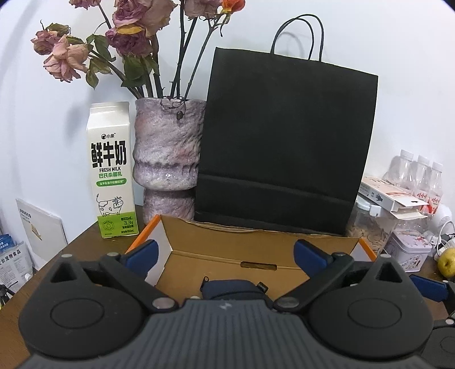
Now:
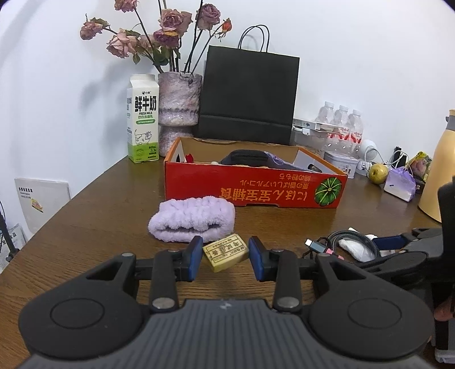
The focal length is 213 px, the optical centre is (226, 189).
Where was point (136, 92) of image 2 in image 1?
[92, 136]
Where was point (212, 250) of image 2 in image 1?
out of view
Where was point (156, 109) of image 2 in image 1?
[127, 162]
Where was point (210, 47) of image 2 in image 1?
[218, 50]
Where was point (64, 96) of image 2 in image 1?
[50, 120]
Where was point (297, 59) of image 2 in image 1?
[374, 77]
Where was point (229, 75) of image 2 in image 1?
[251, 104]
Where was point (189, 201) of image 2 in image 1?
out of view
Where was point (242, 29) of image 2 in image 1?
[278, 23]
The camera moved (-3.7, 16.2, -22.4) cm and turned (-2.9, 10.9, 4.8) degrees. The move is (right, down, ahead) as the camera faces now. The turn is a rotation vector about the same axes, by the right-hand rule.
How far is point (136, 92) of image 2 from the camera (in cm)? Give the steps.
Match in image 1: (92, 136)
Lens distortion: too large to triangulate
Depth by eye: about 44.5 cm
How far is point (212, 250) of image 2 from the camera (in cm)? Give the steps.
Match in image 1: out of view, so can't triangulate
Depth by eye: about 14.1 cm
